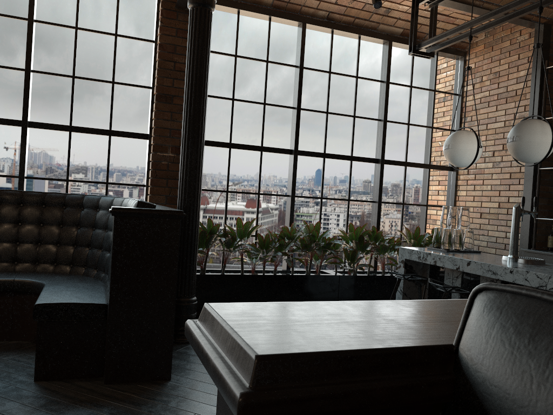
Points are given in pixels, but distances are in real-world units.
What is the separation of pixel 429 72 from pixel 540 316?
6792 millimetres

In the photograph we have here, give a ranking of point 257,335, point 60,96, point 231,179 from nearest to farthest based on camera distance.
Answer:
1. point 257,335
2. point 60,96
3. point 231,179

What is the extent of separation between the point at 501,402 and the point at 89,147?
17.2 ft

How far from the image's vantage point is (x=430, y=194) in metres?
6.61

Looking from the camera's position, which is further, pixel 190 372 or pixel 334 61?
pixel 334 61

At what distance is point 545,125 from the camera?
355 cm

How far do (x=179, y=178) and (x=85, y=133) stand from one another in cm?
155

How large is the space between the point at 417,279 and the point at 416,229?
217 centimetres

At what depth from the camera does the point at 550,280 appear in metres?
3.07

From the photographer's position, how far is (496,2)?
515cm

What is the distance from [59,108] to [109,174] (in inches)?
32.5

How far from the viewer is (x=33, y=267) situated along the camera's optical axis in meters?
4.27

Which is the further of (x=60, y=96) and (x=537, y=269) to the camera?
(x=60, y=96)

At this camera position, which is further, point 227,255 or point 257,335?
point 227,255

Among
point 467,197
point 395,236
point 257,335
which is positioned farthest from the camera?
point 467,197

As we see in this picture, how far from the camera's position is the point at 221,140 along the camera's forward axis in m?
5.55

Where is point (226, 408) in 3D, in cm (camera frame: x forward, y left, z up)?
(43, 4, -18)

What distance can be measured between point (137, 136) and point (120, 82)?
1.95 ft

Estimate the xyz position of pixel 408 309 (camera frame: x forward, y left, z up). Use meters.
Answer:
(0.50, -0.14, -0.11)

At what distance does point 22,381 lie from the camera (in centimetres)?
308

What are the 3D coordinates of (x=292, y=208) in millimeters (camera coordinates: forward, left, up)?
(5802, -193, -16)

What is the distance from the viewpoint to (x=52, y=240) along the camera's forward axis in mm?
4330

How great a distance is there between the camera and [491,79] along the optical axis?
621cm
